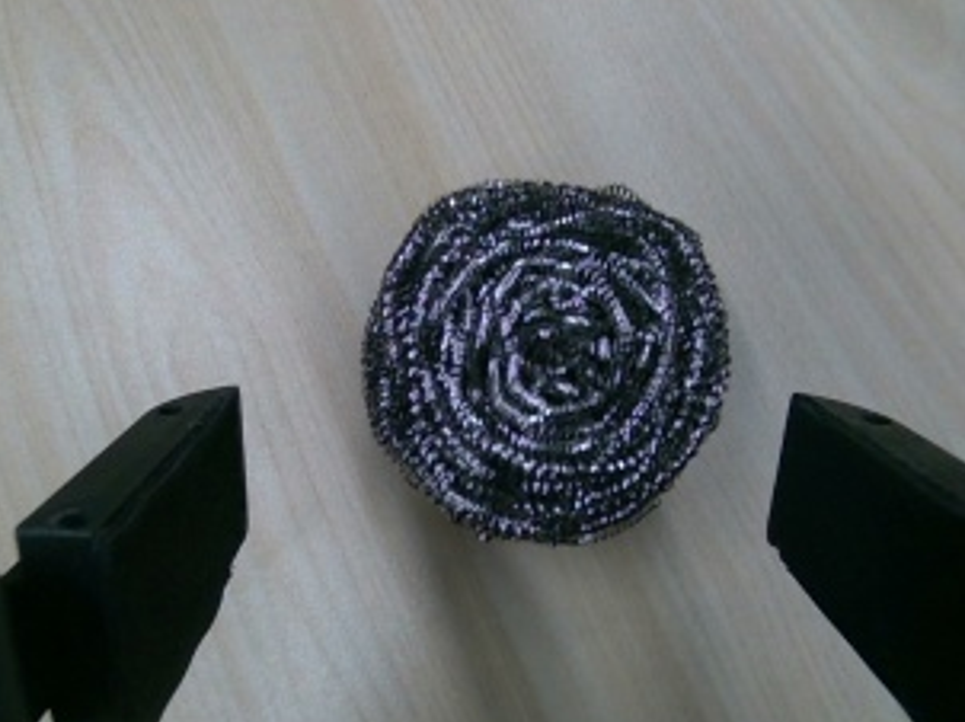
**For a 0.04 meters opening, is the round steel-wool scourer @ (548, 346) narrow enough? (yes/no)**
no

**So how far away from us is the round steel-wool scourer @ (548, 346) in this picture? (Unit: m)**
0.101

